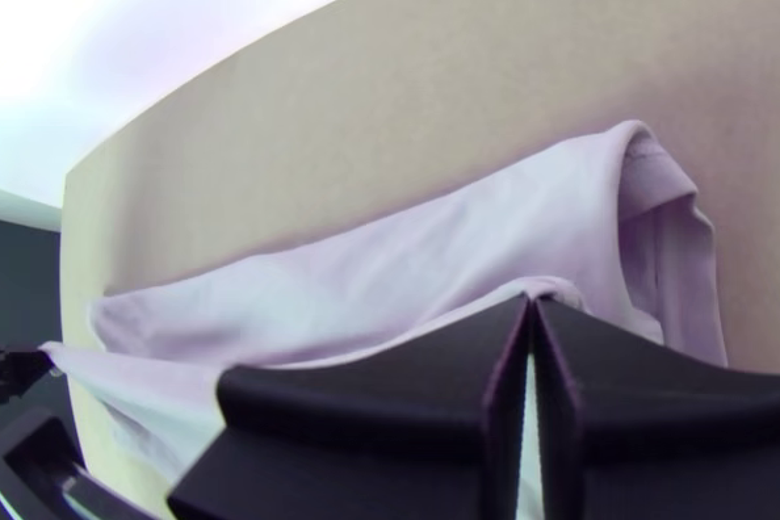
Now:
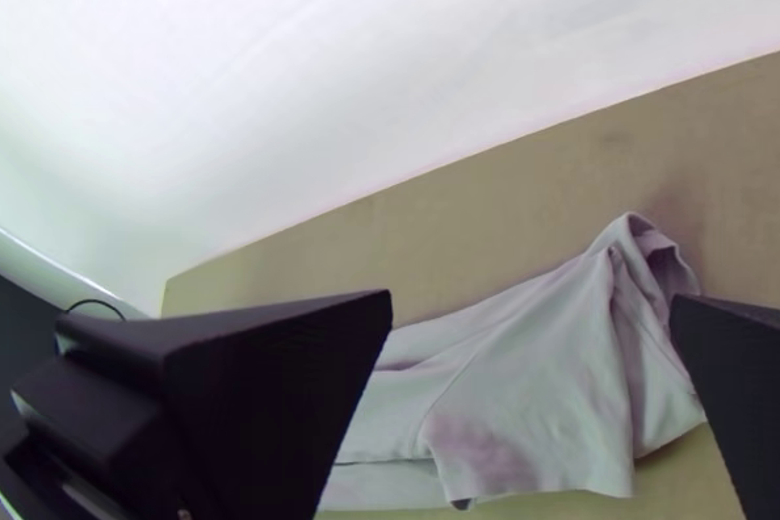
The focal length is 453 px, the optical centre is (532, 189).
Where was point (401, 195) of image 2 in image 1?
[271, 50]
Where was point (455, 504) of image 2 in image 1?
hidden
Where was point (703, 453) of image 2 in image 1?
hidden
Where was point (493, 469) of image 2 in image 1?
hidden
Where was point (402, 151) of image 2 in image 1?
out of view
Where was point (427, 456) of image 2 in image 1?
hidden
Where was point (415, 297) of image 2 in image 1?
[276, 205]
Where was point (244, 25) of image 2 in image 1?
out of view
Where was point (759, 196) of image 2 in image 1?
out of view
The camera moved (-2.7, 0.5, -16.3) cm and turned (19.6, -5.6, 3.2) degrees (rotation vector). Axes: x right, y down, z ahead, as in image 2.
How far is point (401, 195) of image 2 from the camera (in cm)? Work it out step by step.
Match in image 1: (271, 50)
Lens distortion: too large to triangulate
Estimated depth: about 49.8 cm
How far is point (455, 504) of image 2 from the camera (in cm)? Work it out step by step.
Match in image 1: hidden, so can't triangulate
Estimated depth: about 30.6 cm
